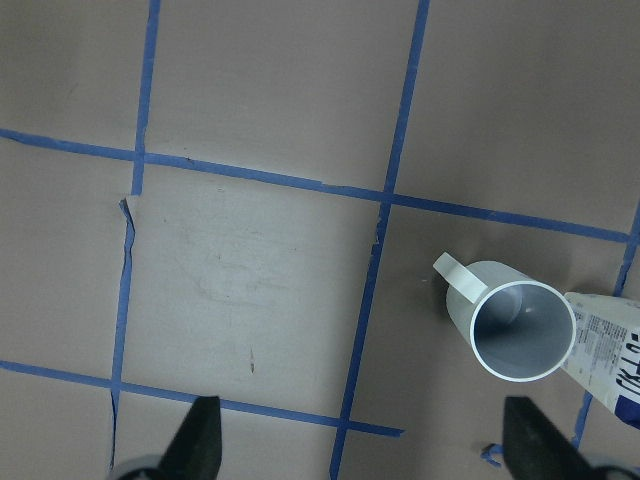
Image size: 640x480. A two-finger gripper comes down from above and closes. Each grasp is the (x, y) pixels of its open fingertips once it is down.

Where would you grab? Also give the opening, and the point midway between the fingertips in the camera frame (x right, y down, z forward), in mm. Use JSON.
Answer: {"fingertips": [[475, 361], [532, 271]], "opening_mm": 90, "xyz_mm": [152, 63, 391]}

